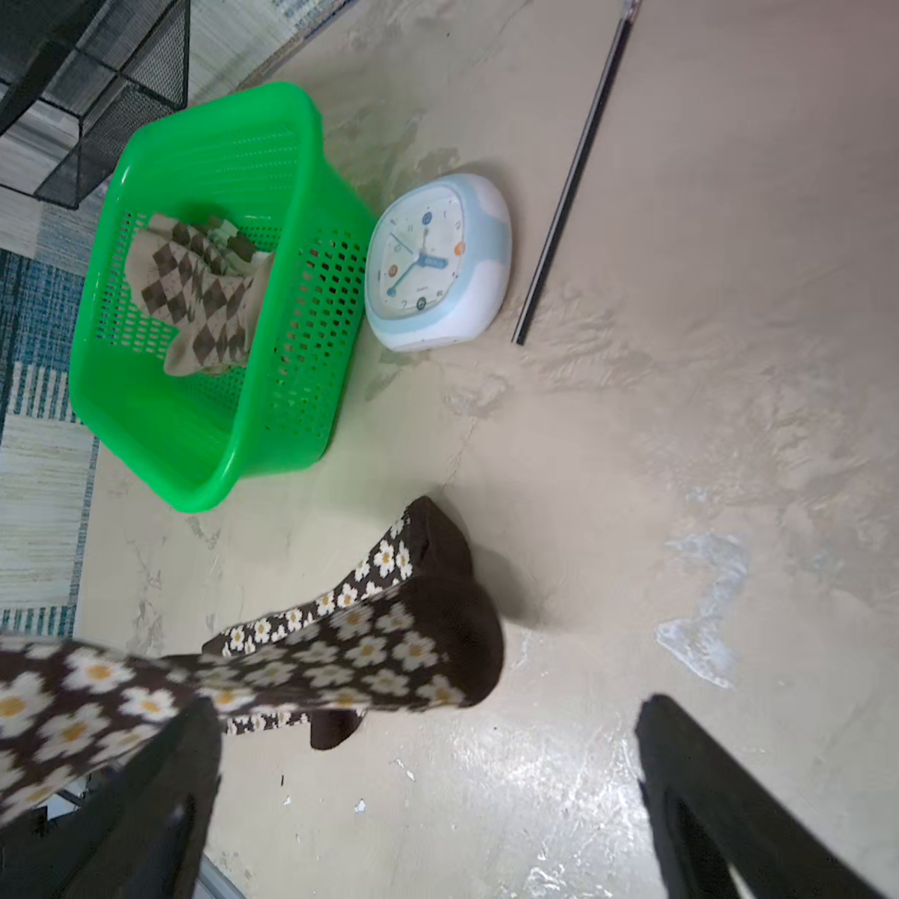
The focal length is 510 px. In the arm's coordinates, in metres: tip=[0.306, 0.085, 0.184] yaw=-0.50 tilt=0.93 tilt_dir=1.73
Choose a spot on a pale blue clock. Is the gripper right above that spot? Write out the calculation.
Pale blue clock: pixel (437, 261)
Where the gripper would land: (675, 642)
Error right in the image ≈ -0.105 m
Error up in the image ≈ 0.198 m
Image right, in the arm's axes = (cos(yaw), sin(yaw)) = (cos(-0.50), sin(-0.50)) = (0.878, -0.479)
Image up, in the arm's axes = (-sin(yaw), cos(yaw)) = (0.479, 0.878)
Move = error right × image right + error up × image up = -0.105 × (0.878, -0.479) + 0.198 × (0.479, 0.878) = (0.003, 0.224) m
Target = tip + move = (0.306, 0.085) + (0.003, 0.224) = (0.309, 0.309) m
Length of the move = √(0.003² + 0.224²) = 0.224 m
Lined up (within 0.02 m)? 0.224 ≥ 0.02, so no
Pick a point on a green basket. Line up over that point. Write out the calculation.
Green basket: pixel (184, 452)
Where the gripper would land: (675, 642)
Error right in the image ≈ -0.343 m
Error up in the image ≈ 0.113 m
Image right, in the arm's axes = (cos(yaw), sin(yaw)) = (cos(-0.50), sin(-0.50)) = (0.878, -0.479)
Image up, in the arm's axes = (-sin(yaw), cos(yaw)) = (0.479, 0.878)
Move = error right × image right + error up × image up = -0.343 × (0.878, -0.479) + 0.113 × (0.479, 0.878) = (-0.247, 0.264) m
Target = tip + move = (0.306, 0.085) + (-0.247, 0.264) = (0.059, 0.349) m
Length of the move = √((-0.247)² + 0.264²) = 0.362 m
Already lined up (within 0.02 m)? 0.362 ≥ 0.02, so no
